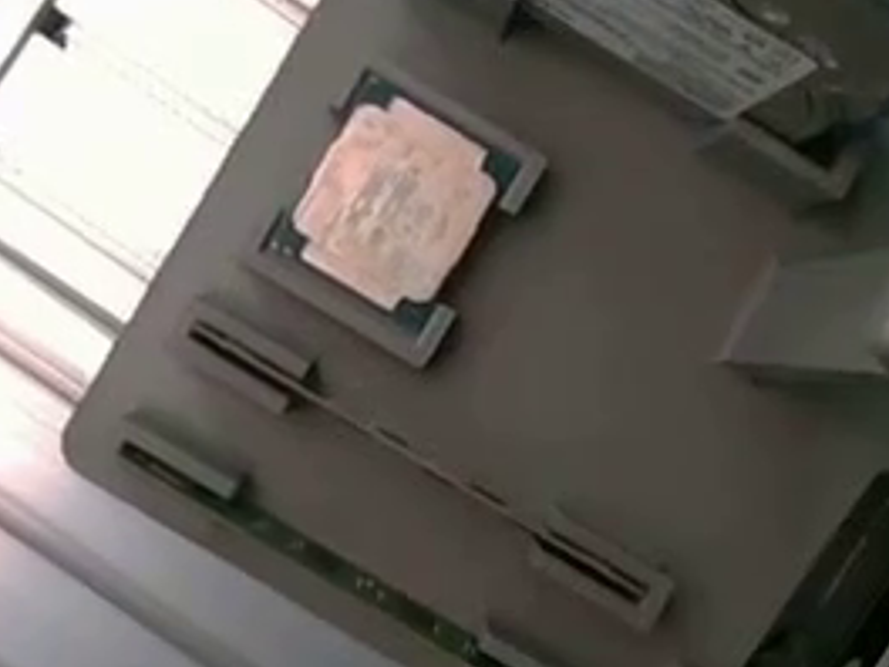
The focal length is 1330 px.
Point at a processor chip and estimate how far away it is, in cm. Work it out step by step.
Pixel: (395, 203)
Endpoints: (346, 284), (443, 123)
Apparent span = sqrt((443 - 346)^2 + (284 - 123)^2) = 188 px
True span: about 4.9 cm
Distance = focal length * true span / apparent span = 1330 * 4.9 / 188 = 34.7 cm
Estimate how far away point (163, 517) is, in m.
0.364
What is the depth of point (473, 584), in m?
0.361
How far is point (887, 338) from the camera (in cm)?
22.9
